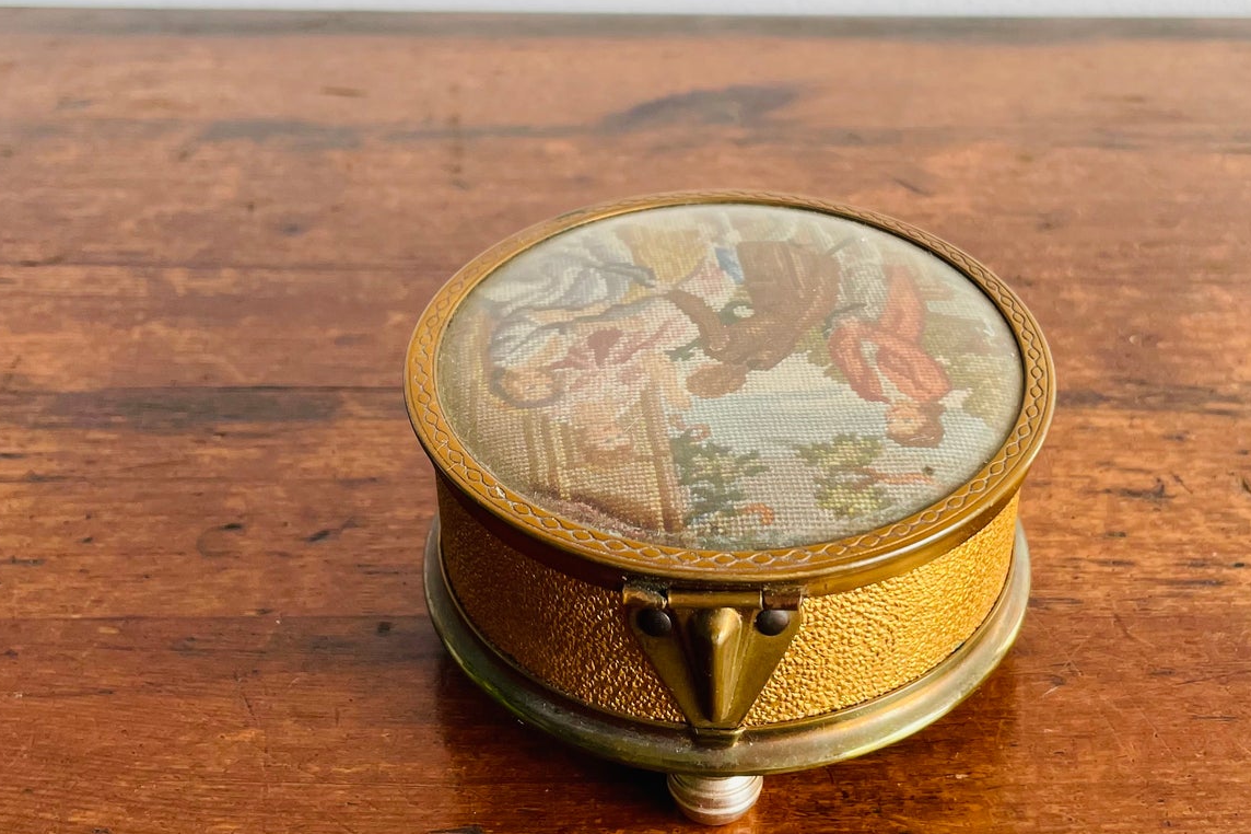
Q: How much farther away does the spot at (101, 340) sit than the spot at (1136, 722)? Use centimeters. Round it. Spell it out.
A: nine centimetres
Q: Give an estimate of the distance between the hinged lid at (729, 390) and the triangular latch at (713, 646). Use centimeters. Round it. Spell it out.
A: five centimetres
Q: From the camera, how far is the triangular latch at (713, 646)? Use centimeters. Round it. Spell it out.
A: twenty-nine centimetres
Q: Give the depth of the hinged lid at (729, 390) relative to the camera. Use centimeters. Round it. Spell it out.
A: thirty-two centimetres
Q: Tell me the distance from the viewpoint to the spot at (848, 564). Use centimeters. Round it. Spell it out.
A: twenty-nine centimetres
